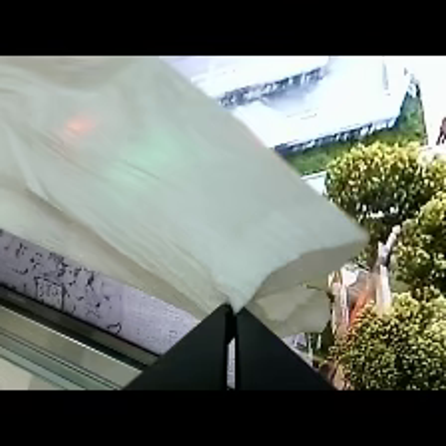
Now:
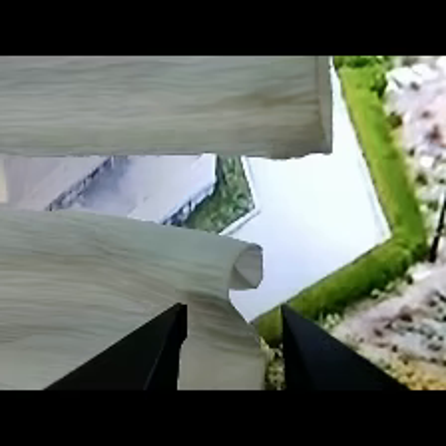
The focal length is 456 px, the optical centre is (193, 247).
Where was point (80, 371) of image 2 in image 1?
on the gripper
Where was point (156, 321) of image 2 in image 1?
on the gripper
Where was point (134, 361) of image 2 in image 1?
on the gripper
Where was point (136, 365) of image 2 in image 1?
on the gripper
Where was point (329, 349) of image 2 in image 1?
on the gripper
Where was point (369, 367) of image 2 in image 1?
on the gripper
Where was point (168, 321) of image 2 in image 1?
on the gripper
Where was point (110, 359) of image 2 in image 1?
on the gripper
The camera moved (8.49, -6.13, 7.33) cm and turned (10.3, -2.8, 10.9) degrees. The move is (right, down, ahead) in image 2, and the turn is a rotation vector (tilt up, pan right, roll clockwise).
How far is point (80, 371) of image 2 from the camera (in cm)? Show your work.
In image 1: it moves with the camera, so can't triangulate
Depth ≈ 11.1 cm
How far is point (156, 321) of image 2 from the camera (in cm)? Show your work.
In image 1: it moves with the camera, so can't triangulate
Depth ≈ 14.6 cm
